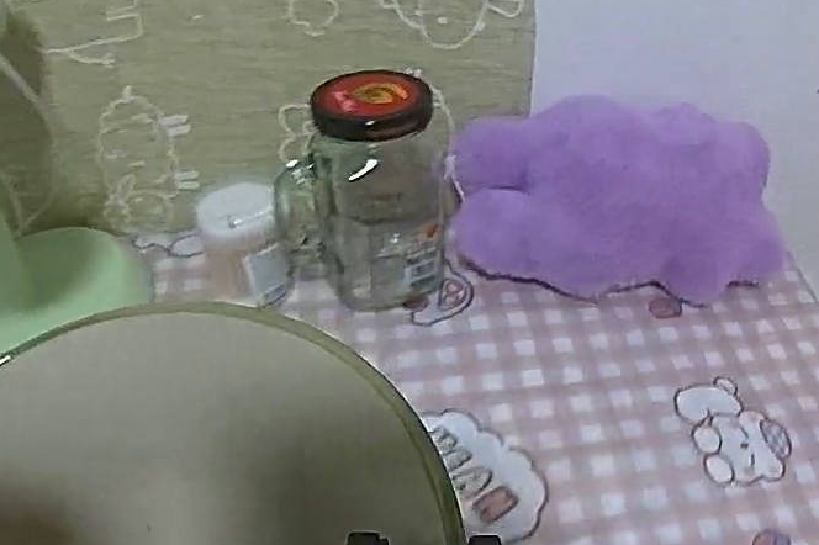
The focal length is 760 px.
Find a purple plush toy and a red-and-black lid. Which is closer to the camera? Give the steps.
Purple plush toy: at (622, 212), depth ≈ 45.2 cm
Red-and-black lid: at (373, 106), depth ≈ 39.8 cm
Depths: 39.8 < 45.2
Closer: red-and-black lid
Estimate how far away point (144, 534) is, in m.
0.159
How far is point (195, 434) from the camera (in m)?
0.151
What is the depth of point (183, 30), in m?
0.448
